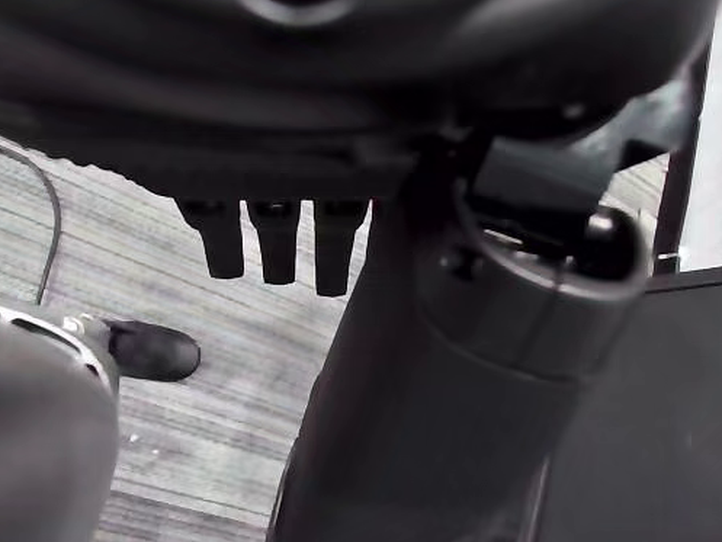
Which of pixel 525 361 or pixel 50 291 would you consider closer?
pixel 525 361

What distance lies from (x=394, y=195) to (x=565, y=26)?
0.031 m

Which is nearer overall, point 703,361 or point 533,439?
point 533,439

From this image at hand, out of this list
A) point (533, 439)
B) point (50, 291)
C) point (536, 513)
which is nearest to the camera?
point (533, 439)

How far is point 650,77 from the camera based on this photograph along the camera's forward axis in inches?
1.92

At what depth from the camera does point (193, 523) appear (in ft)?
1.895

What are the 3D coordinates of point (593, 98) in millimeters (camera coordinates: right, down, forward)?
(24, -18, 50)

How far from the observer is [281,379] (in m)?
0.662

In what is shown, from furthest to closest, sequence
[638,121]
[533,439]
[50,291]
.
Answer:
[50,291], [533,439], [638,121]

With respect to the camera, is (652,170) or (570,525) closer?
(570,525)

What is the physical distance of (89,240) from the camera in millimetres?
578

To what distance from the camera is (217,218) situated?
108mm

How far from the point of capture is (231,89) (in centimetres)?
5.0

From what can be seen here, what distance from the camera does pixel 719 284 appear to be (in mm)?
416

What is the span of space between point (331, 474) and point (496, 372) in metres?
0.048

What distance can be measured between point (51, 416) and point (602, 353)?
0.176 m

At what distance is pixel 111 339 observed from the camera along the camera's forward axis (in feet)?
1.739

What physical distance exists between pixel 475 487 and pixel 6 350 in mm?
158

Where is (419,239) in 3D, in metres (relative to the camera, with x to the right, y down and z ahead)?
(0.008, -0.005, 0.065)

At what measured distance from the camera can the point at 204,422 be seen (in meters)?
0.603

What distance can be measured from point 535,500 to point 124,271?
23.31 inches

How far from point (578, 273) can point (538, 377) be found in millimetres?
16

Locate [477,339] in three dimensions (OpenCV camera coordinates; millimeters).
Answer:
(17, 10, 65)
